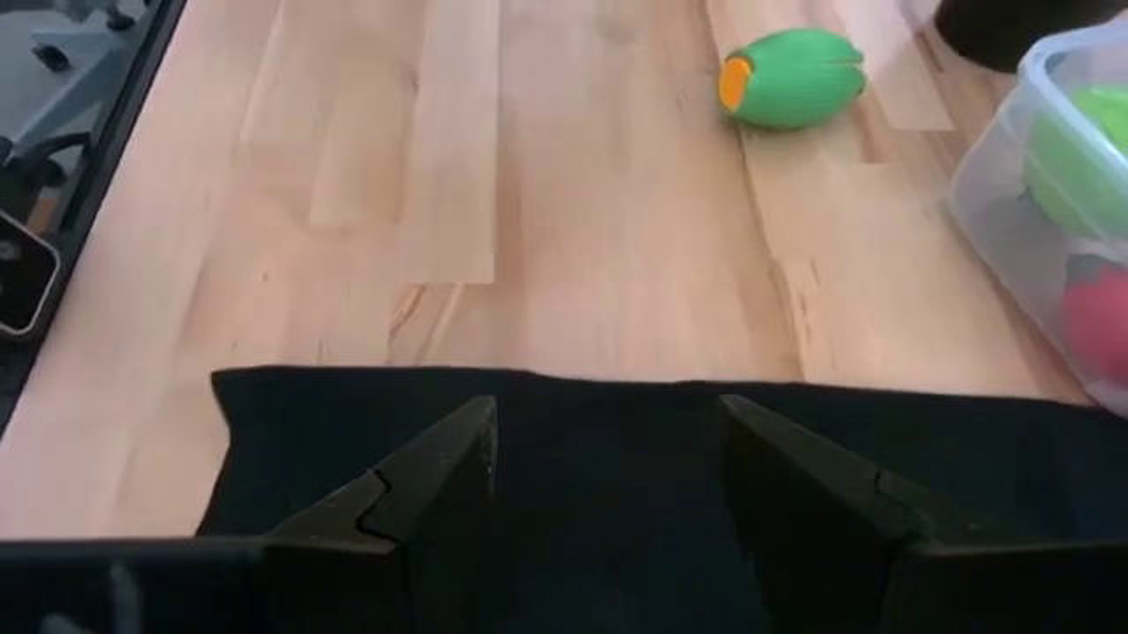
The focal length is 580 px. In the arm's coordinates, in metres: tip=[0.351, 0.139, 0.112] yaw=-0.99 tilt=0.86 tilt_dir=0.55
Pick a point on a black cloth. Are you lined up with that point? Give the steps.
Black cloth: pixel (582, 460)
Where the gripper would land if it went straight down: (578, 519)
Gap right in the picture ≈ 0.001 m
Gap up in the picture ≈ 0.022 m
Picture right, in the arm's axes = (cos(yaw), sin(yaw)) = (cos(-0.99), sin(-0.99)) = (0.549, -0.836)
Picture up, in the arm's axes = (-sin(yaw), cos(yaw)) = (0.836, 0.549)
Move = gap right × picture right + gap up × picture up = 0.001 × (0.549, -0.836) + 0.022 × (0.836, 0.549) = (0.019, 0.011) m
New position = tip + move = (0.351, 0.139) + (0.019, 0.011) = (0.370, 0.150) m
Distance to move = √(0.019² + 0.011²) = 0.022 m
Lined up (within 0.02 m)? 0.022 ≥ 0.02, so no
